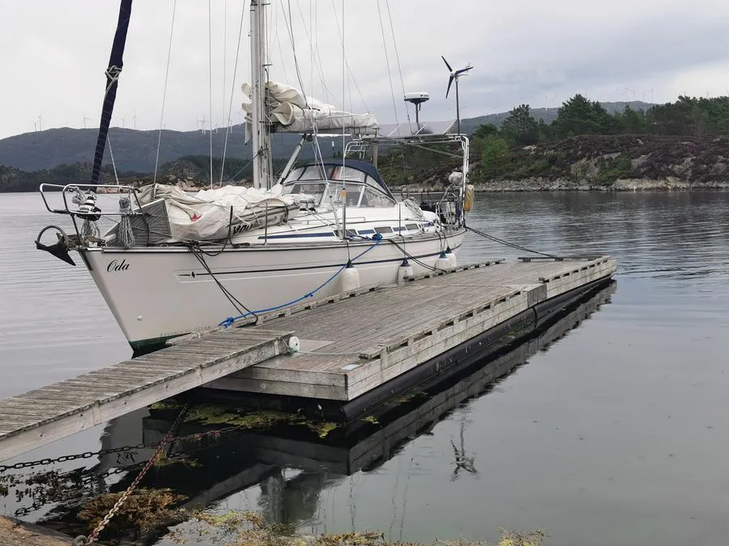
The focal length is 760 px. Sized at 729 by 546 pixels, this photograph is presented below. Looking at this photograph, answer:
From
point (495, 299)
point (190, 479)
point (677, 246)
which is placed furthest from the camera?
point (677, 246)

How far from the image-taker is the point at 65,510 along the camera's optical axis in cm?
719

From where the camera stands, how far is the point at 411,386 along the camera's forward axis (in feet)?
37.2

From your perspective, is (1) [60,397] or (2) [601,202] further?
(2) [601,202]

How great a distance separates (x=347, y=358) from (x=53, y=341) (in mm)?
8253

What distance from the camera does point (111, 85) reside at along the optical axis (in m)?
12.1

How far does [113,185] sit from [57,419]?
5.88 meters

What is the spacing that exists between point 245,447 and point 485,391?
13.6ft

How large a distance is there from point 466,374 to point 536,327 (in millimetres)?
4449

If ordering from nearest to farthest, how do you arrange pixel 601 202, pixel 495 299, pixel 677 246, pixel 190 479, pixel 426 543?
pixel 426 543 < pixel 190 479 < pixel 495 299 < pixel 677 246 < pixel 601 202

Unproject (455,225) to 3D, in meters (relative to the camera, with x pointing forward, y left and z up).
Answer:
(22.88, -2.71, 1.42)

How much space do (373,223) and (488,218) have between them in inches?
1450

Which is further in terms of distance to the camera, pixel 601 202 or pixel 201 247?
pixel 601 202

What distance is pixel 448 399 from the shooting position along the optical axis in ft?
36.6

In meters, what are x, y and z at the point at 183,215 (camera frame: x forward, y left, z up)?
(13.34, 3.24, 1.03)

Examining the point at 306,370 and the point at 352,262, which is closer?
the point at 306,370

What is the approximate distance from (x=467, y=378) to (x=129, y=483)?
6060mm

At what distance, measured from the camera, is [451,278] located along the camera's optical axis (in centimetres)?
1874

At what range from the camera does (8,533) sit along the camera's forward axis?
5597 mm

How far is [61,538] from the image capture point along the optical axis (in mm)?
5882

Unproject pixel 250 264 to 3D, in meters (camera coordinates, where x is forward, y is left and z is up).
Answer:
(13.95, 2.12, 0.16)

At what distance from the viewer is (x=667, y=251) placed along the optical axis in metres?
29.0

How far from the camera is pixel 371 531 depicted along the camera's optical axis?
6775mm
